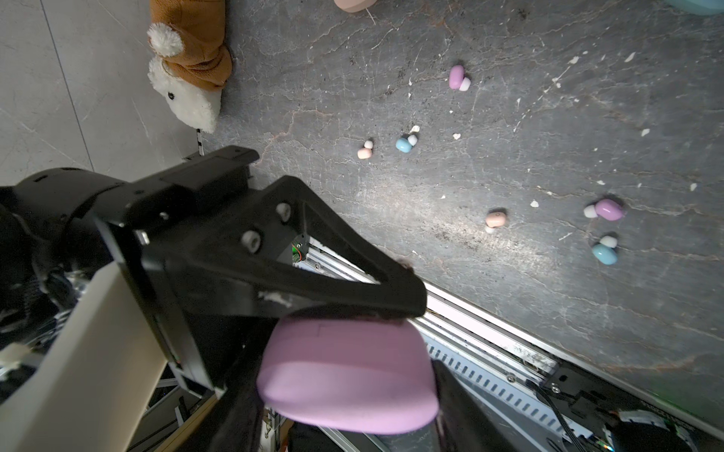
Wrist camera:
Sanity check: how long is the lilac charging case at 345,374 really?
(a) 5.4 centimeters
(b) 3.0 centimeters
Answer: (a) 5.4 centimeters
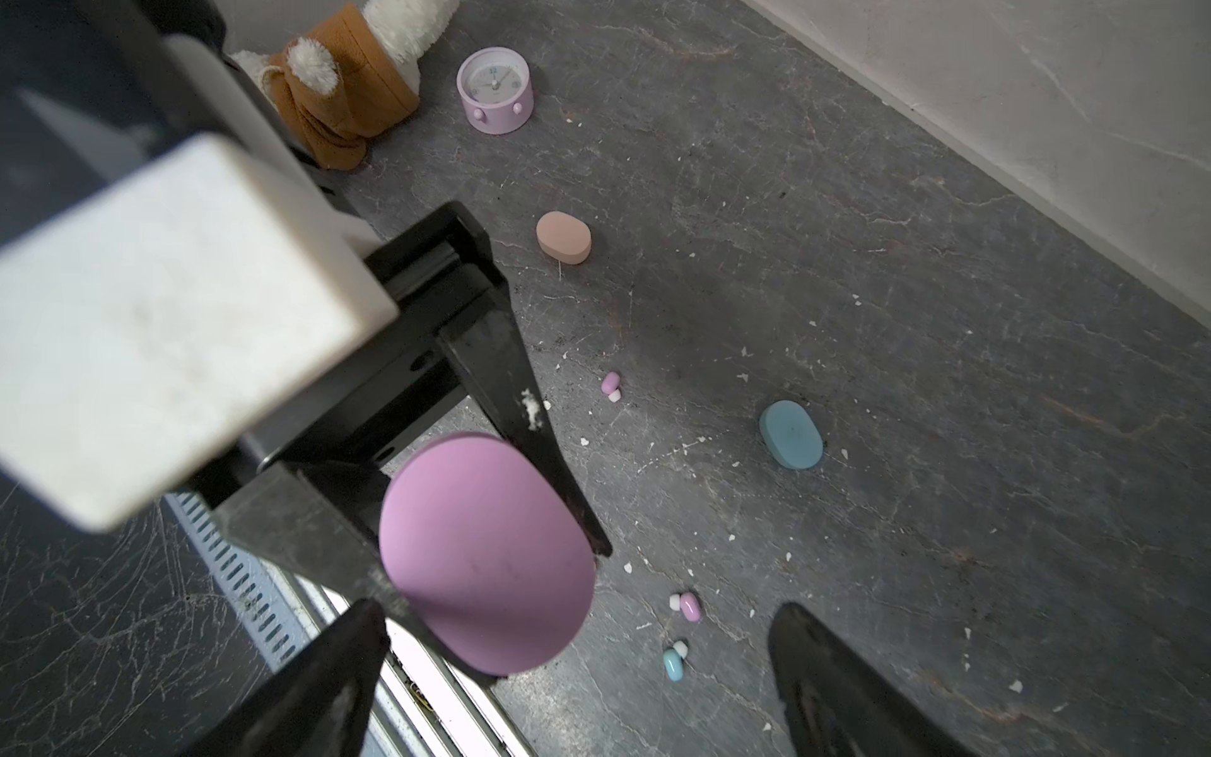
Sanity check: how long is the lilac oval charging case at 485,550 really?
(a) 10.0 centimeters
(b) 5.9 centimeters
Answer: (b) 5.9 centimeters
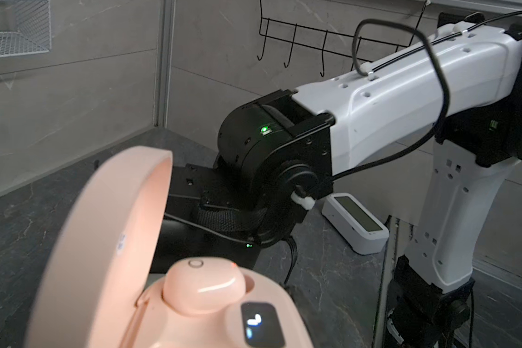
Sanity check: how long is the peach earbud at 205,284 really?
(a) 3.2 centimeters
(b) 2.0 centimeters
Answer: (b) 2.0 centimeters
